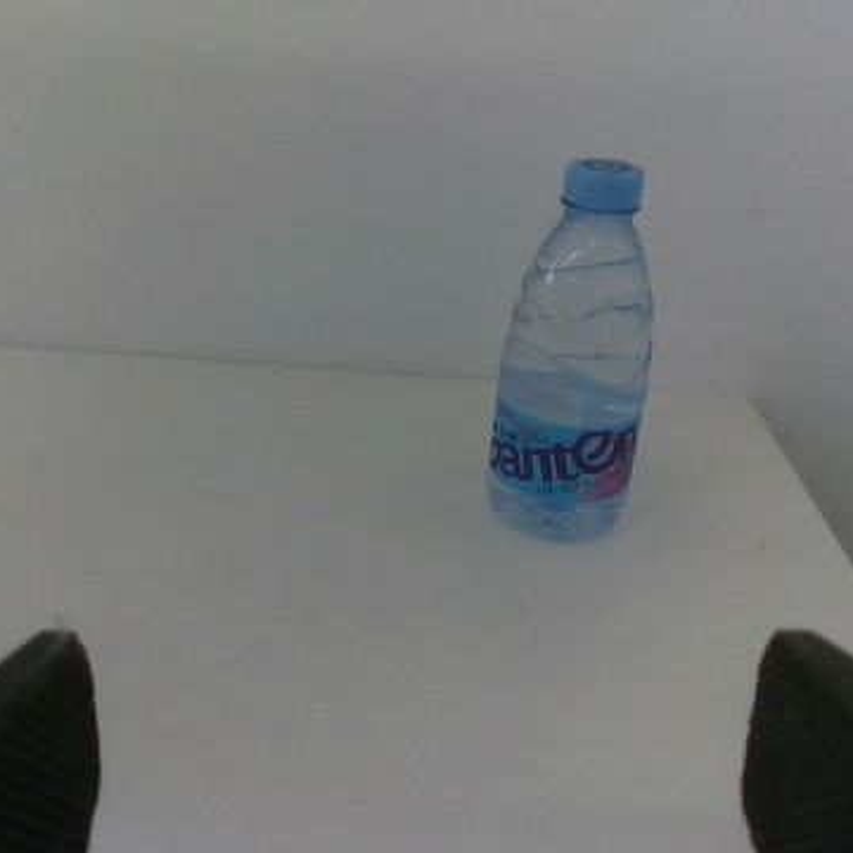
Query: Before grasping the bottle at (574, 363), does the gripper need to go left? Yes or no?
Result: no
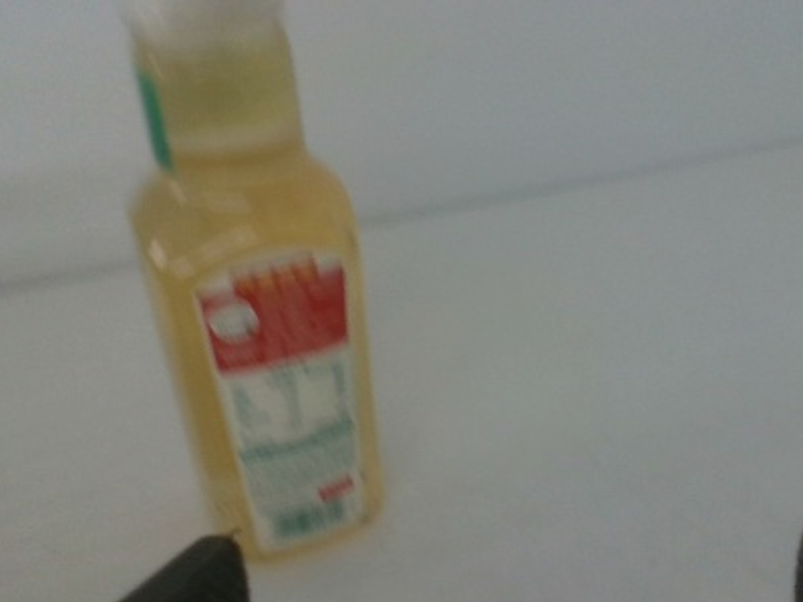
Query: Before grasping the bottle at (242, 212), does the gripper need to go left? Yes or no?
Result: yes
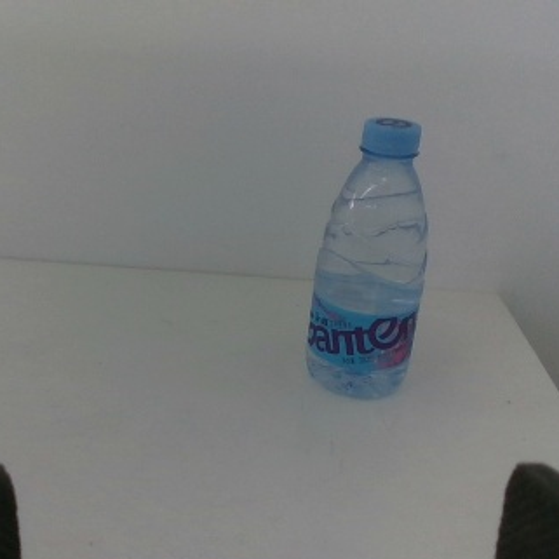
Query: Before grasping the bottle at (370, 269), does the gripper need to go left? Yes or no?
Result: no
